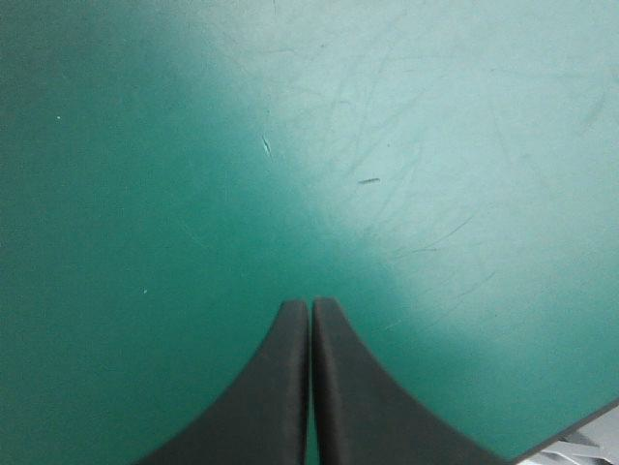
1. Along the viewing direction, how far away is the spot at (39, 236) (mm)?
232 mm from the camera.
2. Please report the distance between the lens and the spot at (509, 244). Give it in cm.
Maybe 20.2 cm.
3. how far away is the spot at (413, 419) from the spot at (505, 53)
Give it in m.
It's about 0.187 m.
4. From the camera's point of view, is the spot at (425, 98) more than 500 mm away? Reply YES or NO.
NO.
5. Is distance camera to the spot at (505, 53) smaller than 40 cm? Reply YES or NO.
YES.
